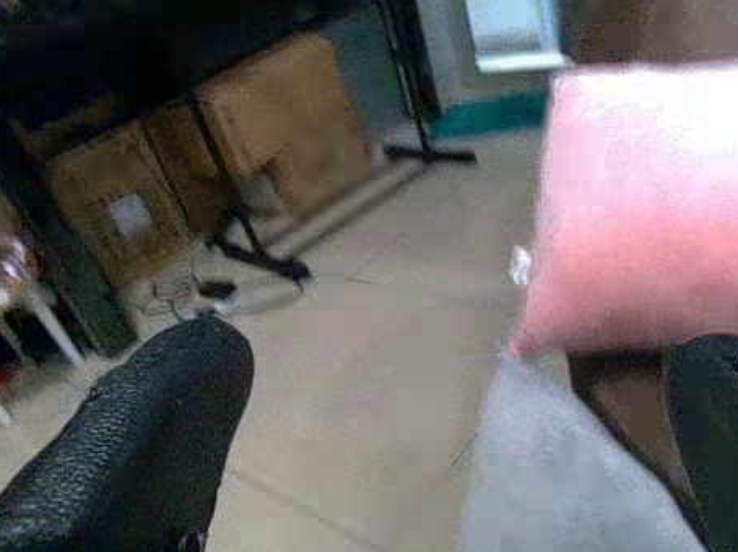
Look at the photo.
[INFO] sensor-to-point at column 711, row 187 distance: 0.46 metres
[INFO] sensor-to-point at column 161, row 432 distance: 0.07 metres
[INFO] sensor-to-point at column 662, row 486 distance: 0.45 metres
[INFO] sensor-to-point at column 737, row 17 distance: 0.63 metres
[INFO] sensor-to-point at column 706, row 409 distance: 0.09 metres
[INFO] sensor-to-point at column 618, row 72 distance: 0.59 metres
[INFO] the point at column 194, row 541 depth value: 0.08 metres
